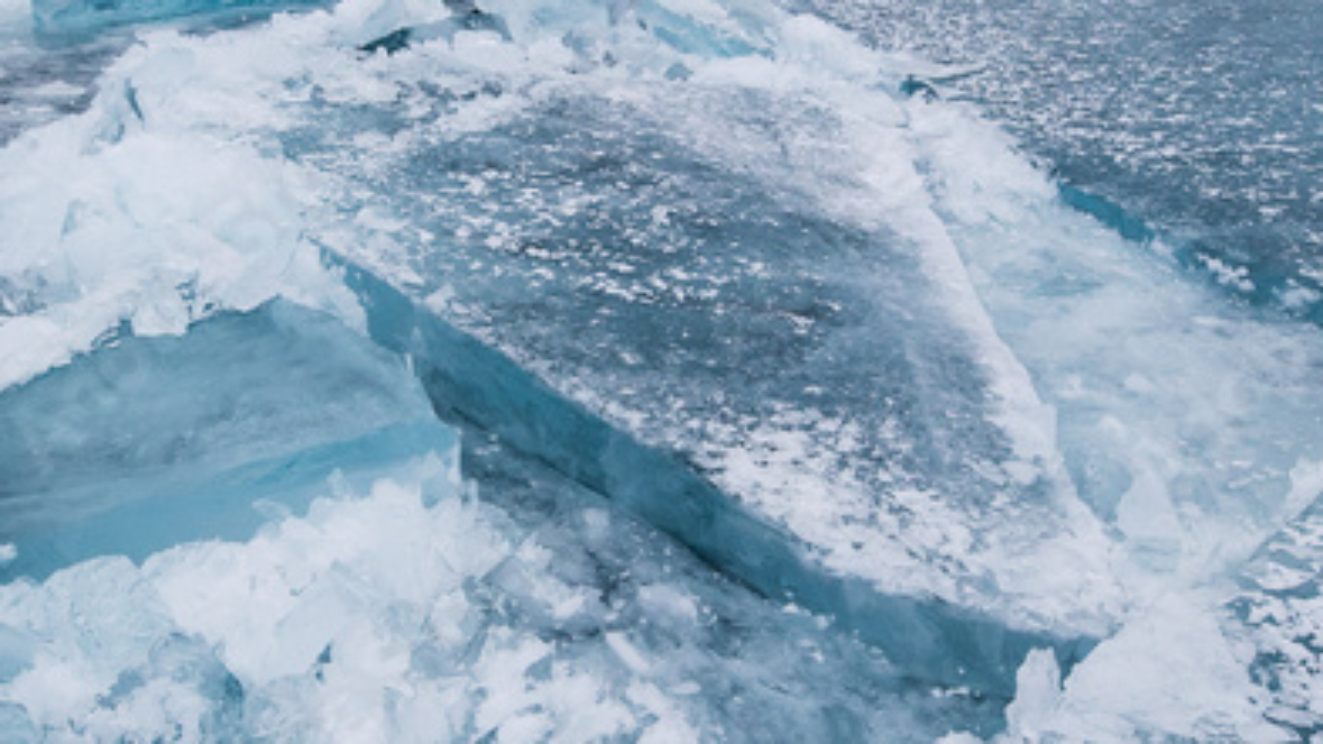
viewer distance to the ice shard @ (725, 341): 129 inches
